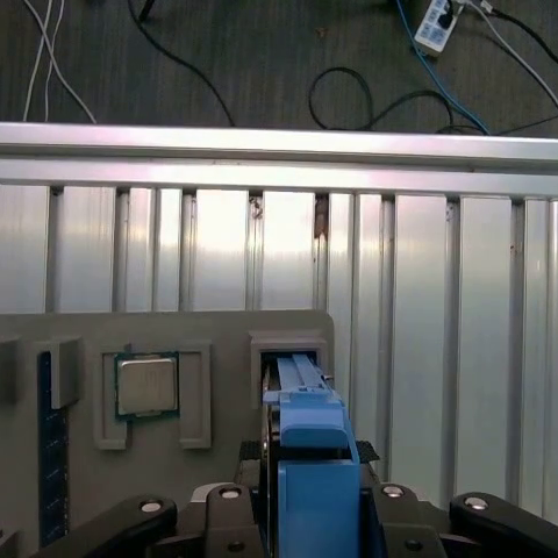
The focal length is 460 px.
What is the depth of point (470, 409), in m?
0.278
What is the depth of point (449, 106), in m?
1.134
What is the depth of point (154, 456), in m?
0.265
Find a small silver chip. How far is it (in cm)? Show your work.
Location: (145, 380)
Opposite edges: (116, 387), (176, 384)
Size in pixels = sqrt((176 - 116)**2 + (387 - 384)**2) = 60 px
Real size ~ 3.2 cm
Depth = focal length * real size / size in pixels = 460 * 3.2 / 60 = 24.5 cm
